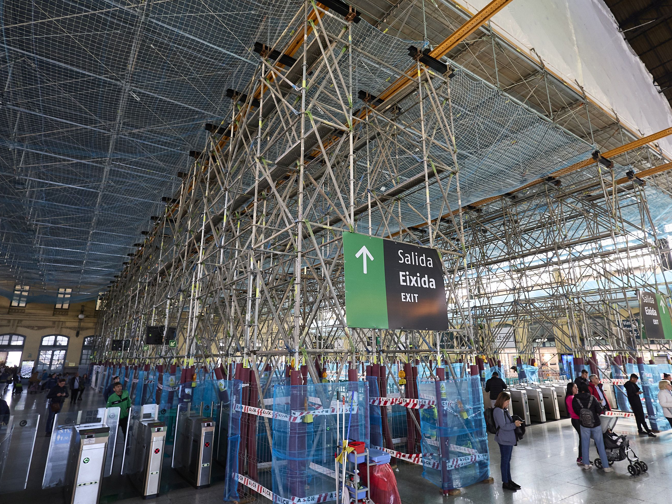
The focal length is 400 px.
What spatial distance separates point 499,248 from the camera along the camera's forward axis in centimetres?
2027

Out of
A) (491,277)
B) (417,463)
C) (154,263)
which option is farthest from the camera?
(491,277)

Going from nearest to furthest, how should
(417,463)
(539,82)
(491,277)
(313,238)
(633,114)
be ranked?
(313,238) → (417,463) → (539,82) → (633,114) → (491,277)

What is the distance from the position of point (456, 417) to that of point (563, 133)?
385 inches

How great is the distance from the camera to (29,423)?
12820 millimetres

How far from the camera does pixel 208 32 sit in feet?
26.7

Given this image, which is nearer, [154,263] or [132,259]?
[154,263]

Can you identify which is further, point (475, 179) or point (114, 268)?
point (114, 268)

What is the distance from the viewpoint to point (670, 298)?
13.0m

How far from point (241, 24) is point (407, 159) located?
263 inches

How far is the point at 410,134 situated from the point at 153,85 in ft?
21.5

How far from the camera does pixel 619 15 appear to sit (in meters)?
16.3

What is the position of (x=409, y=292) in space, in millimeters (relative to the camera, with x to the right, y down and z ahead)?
(1016, 548, 5500)

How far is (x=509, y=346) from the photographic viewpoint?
102 ft

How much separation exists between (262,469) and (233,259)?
14.9 feet

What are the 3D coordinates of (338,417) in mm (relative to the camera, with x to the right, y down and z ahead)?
(50, 2065, 5159)

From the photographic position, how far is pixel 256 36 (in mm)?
8399

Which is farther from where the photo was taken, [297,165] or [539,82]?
[539,82]

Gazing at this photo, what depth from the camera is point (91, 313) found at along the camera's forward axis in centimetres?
4184

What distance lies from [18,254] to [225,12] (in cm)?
2180

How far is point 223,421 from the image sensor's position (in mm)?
7820

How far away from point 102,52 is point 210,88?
7.38 feet

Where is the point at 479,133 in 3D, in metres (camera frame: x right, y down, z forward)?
(4.35, -3.58, 11.81)
